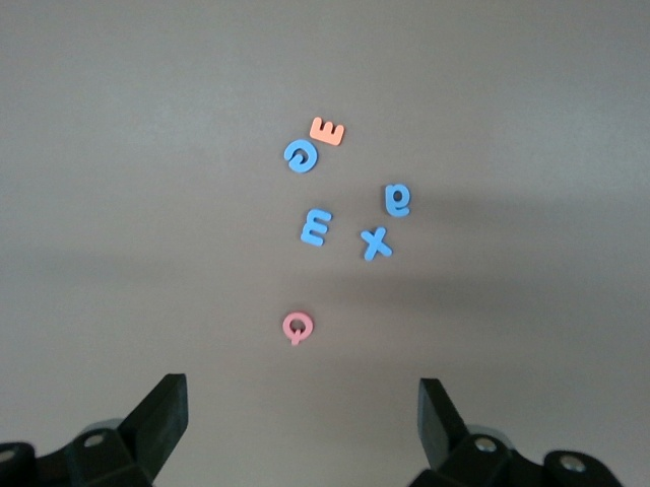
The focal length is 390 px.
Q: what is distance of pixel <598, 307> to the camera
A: 43.2cm.
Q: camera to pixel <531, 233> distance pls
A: 41.6cm.
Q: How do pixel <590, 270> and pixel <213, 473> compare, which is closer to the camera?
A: Pixel <590, 270>.
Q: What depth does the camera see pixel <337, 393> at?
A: 46.0cm.
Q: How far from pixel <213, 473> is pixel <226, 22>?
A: 51.4cm.
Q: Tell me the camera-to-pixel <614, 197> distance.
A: 40.6cm.
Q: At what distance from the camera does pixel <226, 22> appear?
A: 37.8cm.
